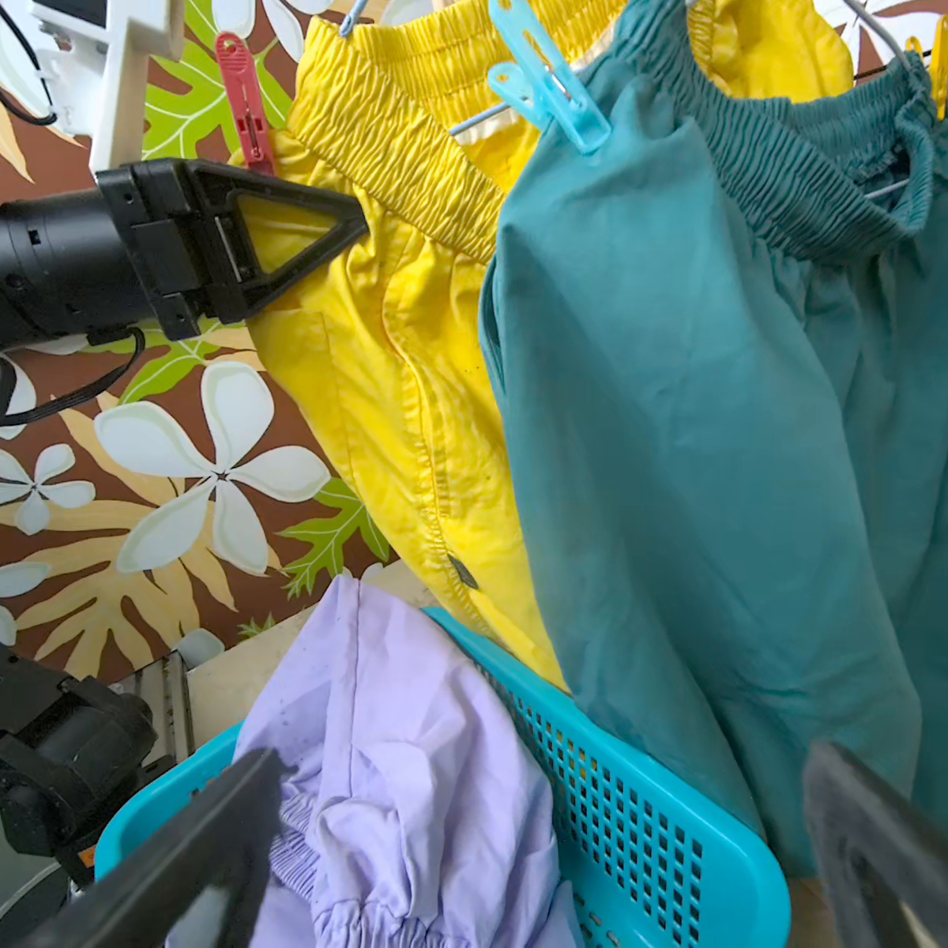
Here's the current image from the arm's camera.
Q: Asked which side of the red clothespin seen at (235, 61) the light blue clothespin seen at (536, 84) is on, which answer would be the truth, left or right?
A: right
Q: If the picture were mirrored horizontally, on which side of the light blue clothespin seen at (536, 84) would the red clothespin seen at (235, 61) show up, right or left?
A: right
